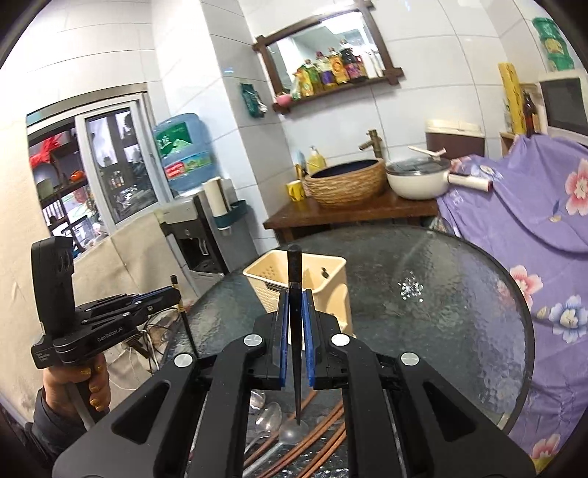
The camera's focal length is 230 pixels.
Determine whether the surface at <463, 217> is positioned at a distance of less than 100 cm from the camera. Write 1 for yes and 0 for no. 1
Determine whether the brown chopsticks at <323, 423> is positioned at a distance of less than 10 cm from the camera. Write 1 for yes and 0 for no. 0
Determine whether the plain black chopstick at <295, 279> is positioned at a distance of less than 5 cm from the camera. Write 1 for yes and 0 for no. 0
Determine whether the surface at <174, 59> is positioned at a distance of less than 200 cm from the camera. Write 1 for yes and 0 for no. 1
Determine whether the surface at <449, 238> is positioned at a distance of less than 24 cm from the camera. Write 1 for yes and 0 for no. 0
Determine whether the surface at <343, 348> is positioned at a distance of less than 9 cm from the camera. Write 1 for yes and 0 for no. 1
